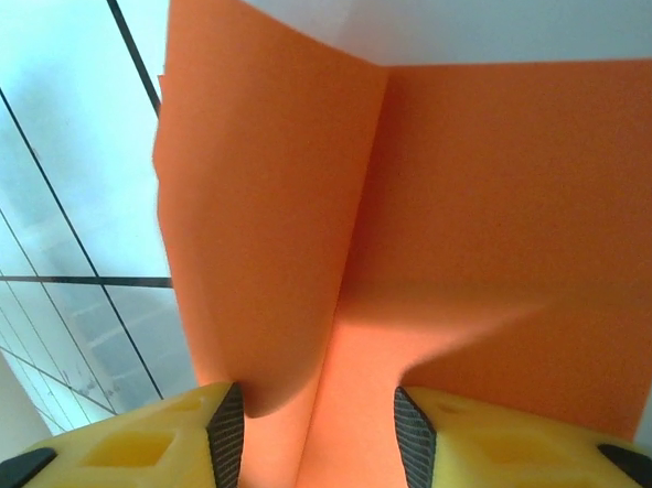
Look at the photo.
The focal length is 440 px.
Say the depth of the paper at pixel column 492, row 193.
61 mm
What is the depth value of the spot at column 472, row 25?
54 mm
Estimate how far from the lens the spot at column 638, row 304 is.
56 mm
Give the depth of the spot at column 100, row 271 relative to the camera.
177 mm
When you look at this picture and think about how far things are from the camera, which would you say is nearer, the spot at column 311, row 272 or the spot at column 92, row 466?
the spot at column 92, row 466
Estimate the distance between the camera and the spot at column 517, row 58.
52 mm
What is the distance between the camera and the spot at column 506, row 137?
56 mm
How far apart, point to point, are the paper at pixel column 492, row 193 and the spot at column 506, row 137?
8 mm
